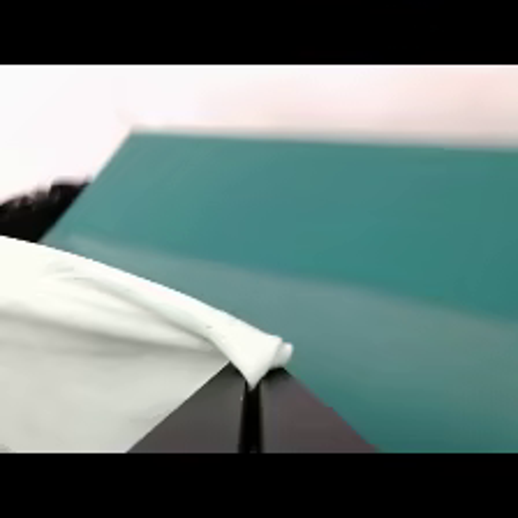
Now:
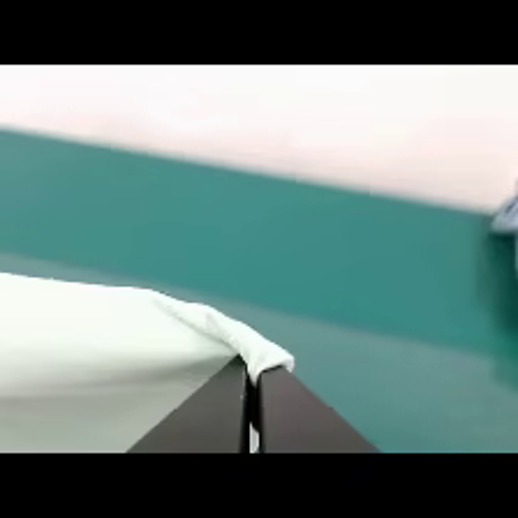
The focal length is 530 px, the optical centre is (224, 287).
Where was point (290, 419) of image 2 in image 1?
on the gripper
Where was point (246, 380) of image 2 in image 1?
on the gripper
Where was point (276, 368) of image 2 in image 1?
on the gripper
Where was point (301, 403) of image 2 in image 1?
on the gripper
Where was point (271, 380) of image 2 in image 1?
on the gripper
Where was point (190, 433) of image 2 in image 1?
on the gripper
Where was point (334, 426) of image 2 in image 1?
on the gripper
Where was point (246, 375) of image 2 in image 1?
on the gripper
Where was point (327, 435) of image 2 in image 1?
on the gripper
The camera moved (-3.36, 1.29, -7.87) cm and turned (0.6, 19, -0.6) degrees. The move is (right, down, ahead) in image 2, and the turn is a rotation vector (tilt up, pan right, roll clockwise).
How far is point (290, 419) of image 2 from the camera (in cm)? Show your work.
Same point in image 1: it moves with the camera, so can't triangulate
Depth by eye ≈ 11.9 cm
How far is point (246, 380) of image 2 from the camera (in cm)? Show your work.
Same point in image 1: it moves with the camera, so can't triangulate
Depth by eye ≈ 14.6 cm
